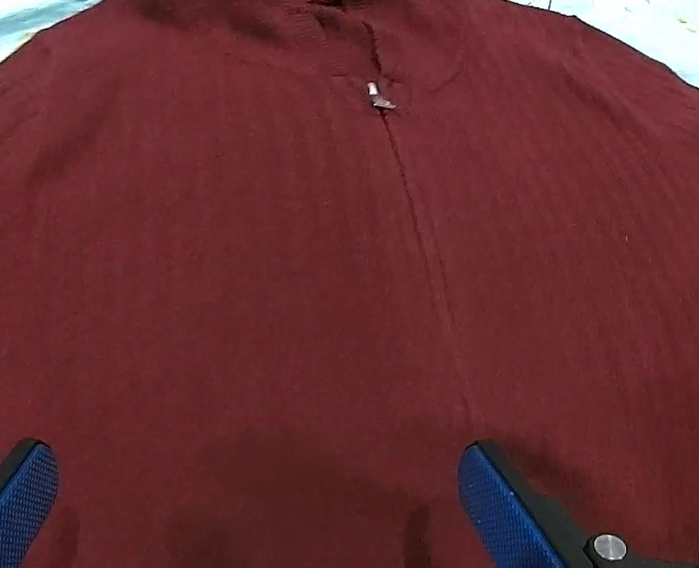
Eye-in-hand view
Who's closer to the camera, the point at [159, 156] or the point at [268, 1]? Reply in plain English. The point at [159, 156].
Which is closer to where the photo was taken from, the point at [404, 258] or the point at [489, 118]? Reply in plain English. The point at [404, 258] is closest.
Has the point at [107, 242] got more than 300 mm of space between it and the camera? (yes/no) No
Say the depth of the point at [282, 217]. Reply in plain English. Depth: 197 mm.
Straight-line distance, the point at [404, 258] to the point at [268, 1]? Reply in plain English. Around 187 mm.
Measure the point at [159, 156] to the point at [292, 293], straight line. Reply in plain English. approx 91 mm
